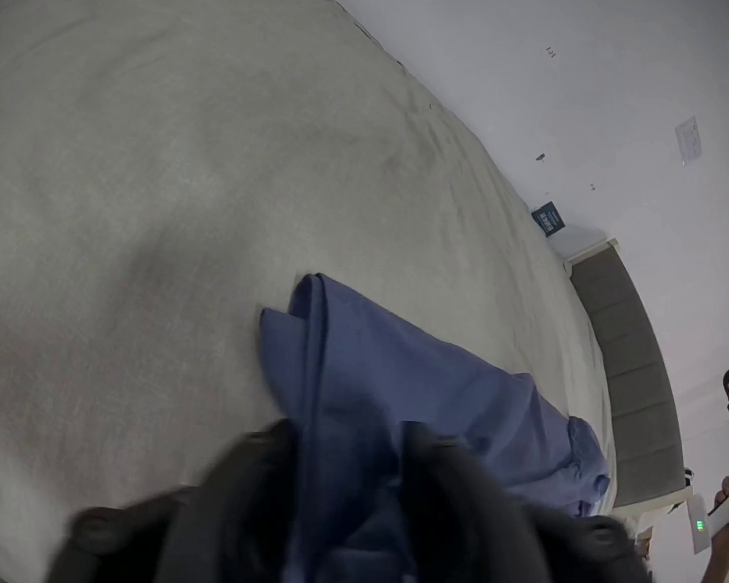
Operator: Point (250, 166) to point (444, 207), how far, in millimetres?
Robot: 219 millimetres
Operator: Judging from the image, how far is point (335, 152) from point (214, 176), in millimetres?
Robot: 106 millimetres
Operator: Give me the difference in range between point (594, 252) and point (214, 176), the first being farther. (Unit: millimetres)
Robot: 993 millimetres
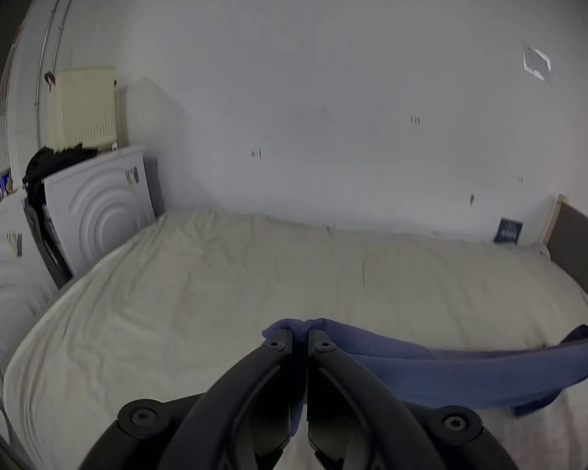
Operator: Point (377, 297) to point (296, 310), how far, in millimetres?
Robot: 202 millimetres
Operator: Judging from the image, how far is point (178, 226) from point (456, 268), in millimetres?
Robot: 1034 millimetres
